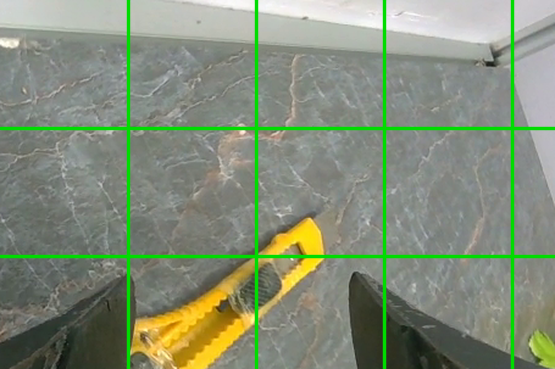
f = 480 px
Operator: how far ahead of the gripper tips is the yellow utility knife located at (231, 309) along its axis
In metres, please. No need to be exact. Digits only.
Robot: 0.02
